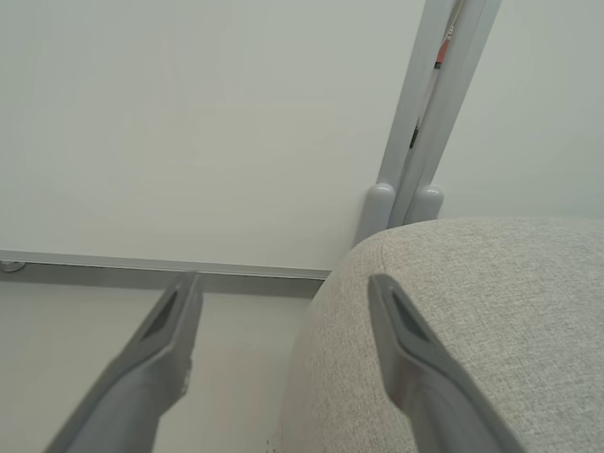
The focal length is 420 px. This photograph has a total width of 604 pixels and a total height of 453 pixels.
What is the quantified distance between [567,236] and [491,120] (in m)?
0.284

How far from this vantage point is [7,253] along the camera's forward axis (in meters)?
0.580

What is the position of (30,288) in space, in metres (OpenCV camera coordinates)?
(-0.448, 0.099, 0.651)

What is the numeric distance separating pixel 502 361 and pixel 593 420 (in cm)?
4.3

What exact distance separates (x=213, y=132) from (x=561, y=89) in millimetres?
416

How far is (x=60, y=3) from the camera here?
0.450 metres

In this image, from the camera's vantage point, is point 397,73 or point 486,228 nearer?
point 486,228

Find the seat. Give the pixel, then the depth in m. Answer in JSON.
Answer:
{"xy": [575, 354], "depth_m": 0.202}

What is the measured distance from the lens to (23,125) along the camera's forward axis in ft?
1.645

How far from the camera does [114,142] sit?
20.52 inches

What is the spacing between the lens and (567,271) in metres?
0.259

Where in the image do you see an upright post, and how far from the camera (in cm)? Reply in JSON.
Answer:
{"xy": [430, 115], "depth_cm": 53.5}

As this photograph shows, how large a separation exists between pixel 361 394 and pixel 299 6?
0.409m

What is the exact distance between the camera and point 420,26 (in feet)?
1.625

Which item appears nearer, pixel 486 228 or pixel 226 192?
pixel 486 228

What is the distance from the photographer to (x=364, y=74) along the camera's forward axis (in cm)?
51.3

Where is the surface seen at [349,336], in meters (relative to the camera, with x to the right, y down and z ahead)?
(0.031, 0.072, 0.273)

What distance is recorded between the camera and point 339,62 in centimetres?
50.4

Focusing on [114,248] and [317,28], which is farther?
[114,248]
